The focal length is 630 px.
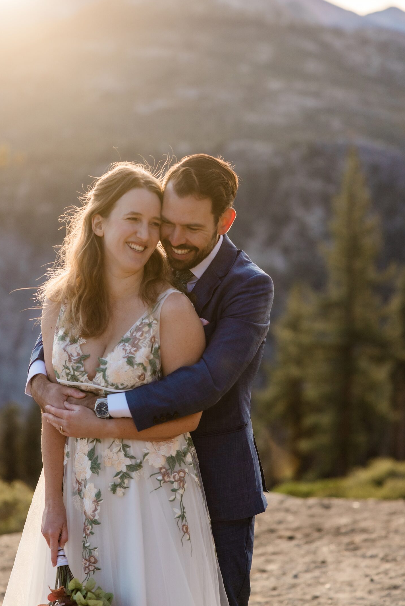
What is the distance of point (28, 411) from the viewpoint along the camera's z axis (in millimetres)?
31559

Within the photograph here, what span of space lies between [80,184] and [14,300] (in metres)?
15.3

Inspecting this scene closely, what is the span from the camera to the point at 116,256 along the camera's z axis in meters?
2.48

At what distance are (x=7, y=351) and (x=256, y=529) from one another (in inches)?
1386

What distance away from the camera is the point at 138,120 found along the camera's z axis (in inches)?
2486

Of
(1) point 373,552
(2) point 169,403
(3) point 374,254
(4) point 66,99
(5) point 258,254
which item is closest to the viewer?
(2) point 169,403

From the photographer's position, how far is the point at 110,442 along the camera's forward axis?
2.47m

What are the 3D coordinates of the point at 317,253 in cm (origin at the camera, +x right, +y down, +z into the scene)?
(814, -354, 4455)

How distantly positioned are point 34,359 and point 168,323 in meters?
0.73

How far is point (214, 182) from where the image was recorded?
2679 mm

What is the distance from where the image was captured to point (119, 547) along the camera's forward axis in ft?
8.06

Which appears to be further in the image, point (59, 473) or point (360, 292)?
point (360, 292)

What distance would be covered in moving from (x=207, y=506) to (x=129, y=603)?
519mm

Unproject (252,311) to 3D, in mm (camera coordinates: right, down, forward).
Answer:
(205, 35, 2602)

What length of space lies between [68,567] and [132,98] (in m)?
69.1

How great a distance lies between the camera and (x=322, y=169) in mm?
50375

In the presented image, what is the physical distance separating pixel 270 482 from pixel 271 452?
2.50 m

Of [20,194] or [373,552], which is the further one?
[20,194]

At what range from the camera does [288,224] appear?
1856 inches

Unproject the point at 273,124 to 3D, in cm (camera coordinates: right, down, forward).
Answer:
(693, -1753, 6153)

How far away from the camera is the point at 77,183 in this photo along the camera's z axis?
171ft

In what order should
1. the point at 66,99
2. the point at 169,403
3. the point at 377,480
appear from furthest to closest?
the point at 66,99 → the point at 377,480 → the point at 169,403
